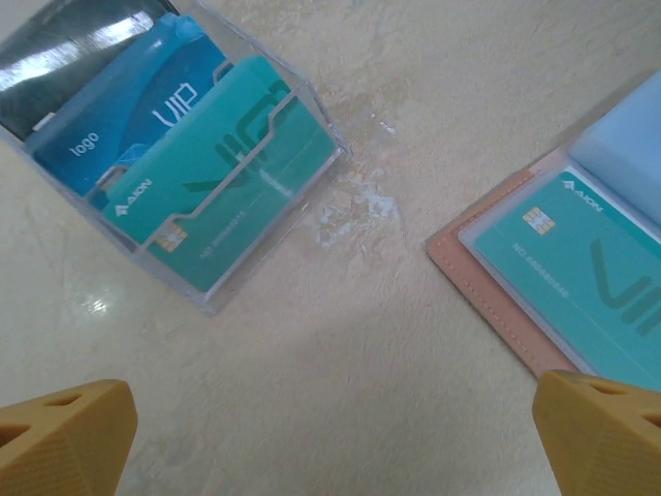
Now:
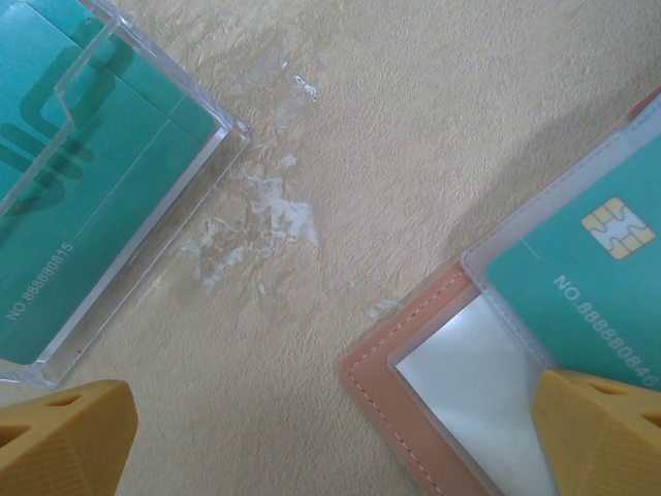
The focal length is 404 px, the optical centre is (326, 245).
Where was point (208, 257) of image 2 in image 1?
[325, 229]
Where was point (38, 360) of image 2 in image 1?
[209, 291]
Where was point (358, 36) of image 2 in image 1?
[421, 101]
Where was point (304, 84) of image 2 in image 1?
[386, 127]
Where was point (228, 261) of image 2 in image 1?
[340, 232]
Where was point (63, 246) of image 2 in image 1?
[240, 213]
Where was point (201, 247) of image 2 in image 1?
[320, 223]
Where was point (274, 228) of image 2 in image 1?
[370, 212]
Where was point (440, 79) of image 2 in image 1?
[474, 127]
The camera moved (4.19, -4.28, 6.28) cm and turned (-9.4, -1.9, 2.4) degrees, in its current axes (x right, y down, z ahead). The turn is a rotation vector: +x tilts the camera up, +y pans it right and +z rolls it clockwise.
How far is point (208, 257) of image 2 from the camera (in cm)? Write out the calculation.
Same point in image 1: (325, 229)
Lens distortion: small
Without the rotation = (325, 229) rotated by (9.4, 1.9, -2.4) degrees = (336, 161)
Parallax in x = 336 - 208 = 128 px
Pixels from centre = 336 - 326 = 10 px
Depth = (focal length × move right - pixels from centre × move ahead) / parallax = (404 × 4.19 - 10 × 6.28) / 128 = (1692.76 - 62.8) / 128 = 1629.96 / 128 = 12.7 cm
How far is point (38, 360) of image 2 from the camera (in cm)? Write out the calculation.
Same point in image 1: (209, 291)
Lens distortion: small
Without the rotation = (209, 291) rotated by (9.4, 1.9, -2.4) degrees = (225, 229)
Parallax in x = 225 - 38 = 187 px
Pixels from centre = 225 - 326 = -101 px
Depth = (focal length × move right - pixels from centre × move ahead) / parallax = (404 × 4.19 - (-101) × 6.28) / 187 = (1692.76 - (-634.28)) / 187 = 2327.04 / 187 = 12.4 cm
